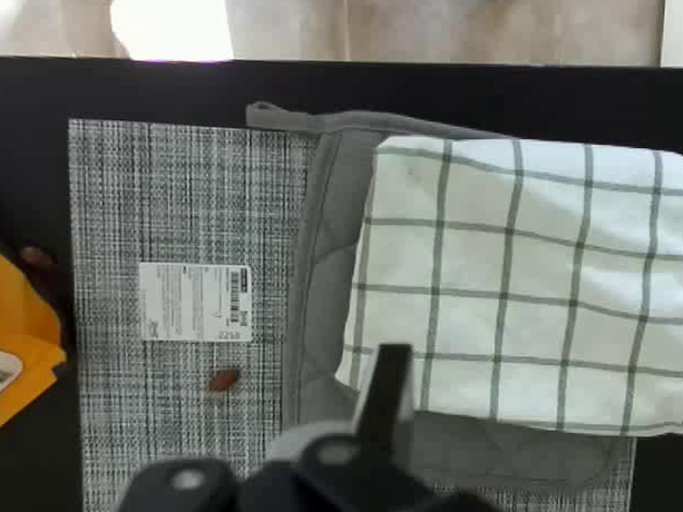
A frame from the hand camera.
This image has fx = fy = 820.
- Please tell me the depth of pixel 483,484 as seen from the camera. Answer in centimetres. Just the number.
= 49.2
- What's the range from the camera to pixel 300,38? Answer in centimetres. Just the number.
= 128.7
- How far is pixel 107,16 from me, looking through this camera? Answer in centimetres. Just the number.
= 129.9
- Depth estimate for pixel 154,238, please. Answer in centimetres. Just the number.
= 47.7
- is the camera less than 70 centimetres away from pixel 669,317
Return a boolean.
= True
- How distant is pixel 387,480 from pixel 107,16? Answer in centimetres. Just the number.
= 129.7
